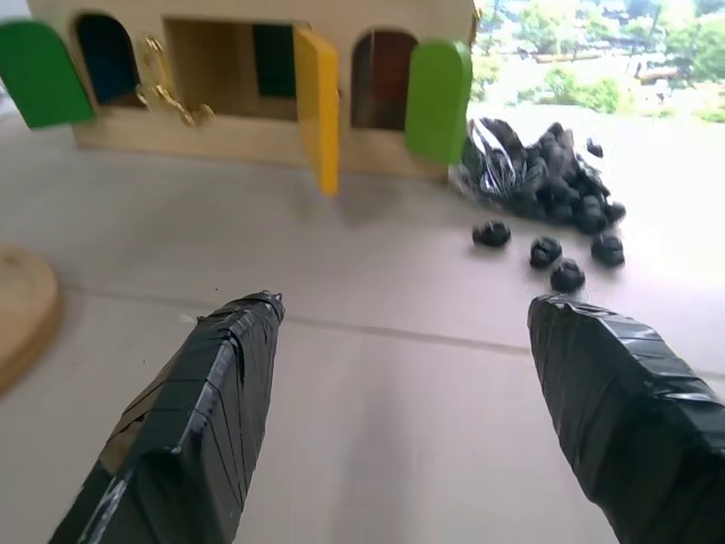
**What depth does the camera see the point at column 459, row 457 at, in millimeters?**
153 mm

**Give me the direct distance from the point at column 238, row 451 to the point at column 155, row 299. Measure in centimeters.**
16.6 cm

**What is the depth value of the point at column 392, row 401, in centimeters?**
17.3 cm

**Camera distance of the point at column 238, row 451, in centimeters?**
6.9 cm

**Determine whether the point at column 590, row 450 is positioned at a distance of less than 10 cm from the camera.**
Yes

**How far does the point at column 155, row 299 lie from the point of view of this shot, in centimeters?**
21.5 cm

